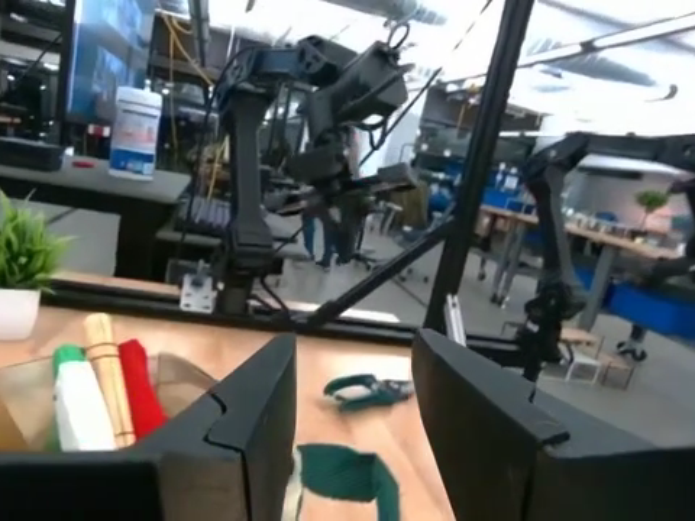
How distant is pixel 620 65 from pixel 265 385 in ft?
18.491

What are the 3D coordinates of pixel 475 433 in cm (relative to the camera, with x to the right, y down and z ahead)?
(2.0, 2.8, 7.7)

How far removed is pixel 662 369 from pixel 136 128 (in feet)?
14.949

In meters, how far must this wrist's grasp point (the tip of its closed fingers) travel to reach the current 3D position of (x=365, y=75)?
0.446

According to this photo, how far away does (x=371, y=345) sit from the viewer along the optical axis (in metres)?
0.801

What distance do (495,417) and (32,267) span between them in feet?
1.934

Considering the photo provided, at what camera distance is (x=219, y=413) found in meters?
0.066

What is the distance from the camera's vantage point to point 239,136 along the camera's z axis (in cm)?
72.0

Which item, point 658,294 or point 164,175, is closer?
point 164,175

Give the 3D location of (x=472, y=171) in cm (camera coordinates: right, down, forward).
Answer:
(20.2, -14.6, 78.7)

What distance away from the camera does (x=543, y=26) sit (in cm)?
395.1

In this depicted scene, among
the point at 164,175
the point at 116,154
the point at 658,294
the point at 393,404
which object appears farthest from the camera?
the point at 658,294

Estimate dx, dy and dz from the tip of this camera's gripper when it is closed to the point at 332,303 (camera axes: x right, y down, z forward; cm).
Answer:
(-2.8, 5.1, 67.3)

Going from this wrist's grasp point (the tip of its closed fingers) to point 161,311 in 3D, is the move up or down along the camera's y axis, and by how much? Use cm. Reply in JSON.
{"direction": "down", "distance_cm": 5.9}

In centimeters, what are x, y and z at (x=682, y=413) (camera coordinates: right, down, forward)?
(218.9, 100.4, 323.8)

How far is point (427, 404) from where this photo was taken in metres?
0.097

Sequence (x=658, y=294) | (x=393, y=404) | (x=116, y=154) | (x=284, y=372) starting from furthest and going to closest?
(x=658, y=294) > (x=116, y=154) > (x=393, y=404) > (x=284, y=372)

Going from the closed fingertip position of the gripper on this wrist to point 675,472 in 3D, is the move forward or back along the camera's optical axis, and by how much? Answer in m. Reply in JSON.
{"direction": "back", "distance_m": 0.068}

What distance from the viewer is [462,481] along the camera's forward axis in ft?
0.271

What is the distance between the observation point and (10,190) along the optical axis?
901mm

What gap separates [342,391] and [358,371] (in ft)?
0.285

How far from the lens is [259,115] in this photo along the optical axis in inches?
28.74

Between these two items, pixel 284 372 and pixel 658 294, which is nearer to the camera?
pixel 284 372

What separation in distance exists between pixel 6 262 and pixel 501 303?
427.2cm

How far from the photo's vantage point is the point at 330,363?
0.690 metres

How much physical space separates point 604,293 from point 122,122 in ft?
11.985

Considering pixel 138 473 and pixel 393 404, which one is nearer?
pixel 138 473
